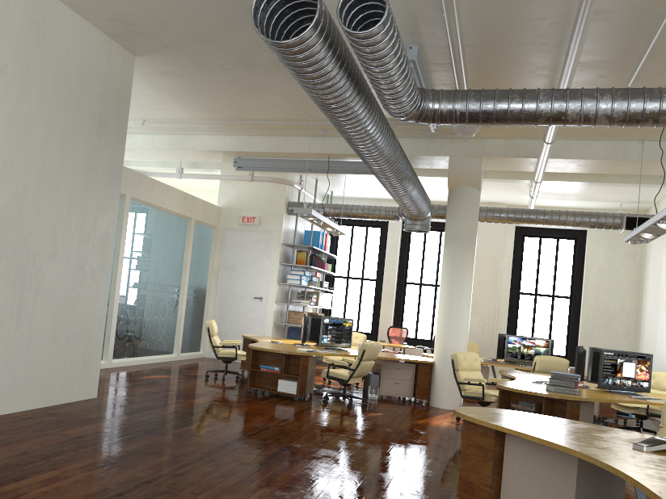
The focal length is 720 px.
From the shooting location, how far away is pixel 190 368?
44.2 feet

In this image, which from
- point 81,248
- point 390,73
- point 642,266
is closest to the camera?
point 390,73

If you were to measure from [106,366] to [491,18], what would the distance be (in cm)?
818

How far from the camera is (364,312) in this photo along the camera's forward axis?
2549 cm

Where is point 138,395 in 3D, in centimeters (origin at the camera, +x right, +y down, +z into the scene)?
(-260, 197, 937)

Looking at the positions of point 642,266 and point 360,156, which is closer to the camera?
point 360,156

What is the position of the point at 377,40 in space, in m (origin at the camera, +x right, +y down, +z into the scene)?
(0.30, -1.50, 5.30)

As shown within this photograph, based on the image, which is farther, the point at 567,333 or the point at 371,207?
the point at 567,333

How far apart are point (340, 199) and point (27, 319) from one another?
521 inches

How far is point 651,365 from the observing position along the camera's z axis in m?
10.3

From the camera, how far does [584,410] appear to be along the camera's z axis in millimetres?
9305

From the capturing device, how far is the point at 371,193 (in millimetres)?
18673

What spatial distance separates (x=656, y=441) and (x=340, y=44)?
12.0 ft

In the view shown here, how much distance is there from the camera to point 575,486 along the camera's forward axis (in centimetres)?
535

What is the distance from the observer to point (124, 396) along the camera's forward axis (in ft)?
30.0

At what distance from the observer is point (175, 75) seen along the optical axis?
32.1ft

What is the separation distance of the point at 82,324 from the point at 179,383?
125 inches

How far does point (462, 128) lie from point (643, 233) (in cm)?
279

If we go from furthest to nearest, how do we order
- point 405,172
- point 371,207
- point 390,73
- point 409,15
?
point 371,207
point 405,172
point 409,15
point 390,73

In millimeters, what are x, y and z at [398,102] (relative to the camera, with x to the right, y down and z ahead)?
(574, -1340, 6779)

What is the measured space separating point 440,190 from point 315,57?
476 inches

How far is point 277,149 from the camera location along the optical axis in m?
13.0

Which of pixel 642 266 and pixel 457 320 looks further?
pixel 642 266
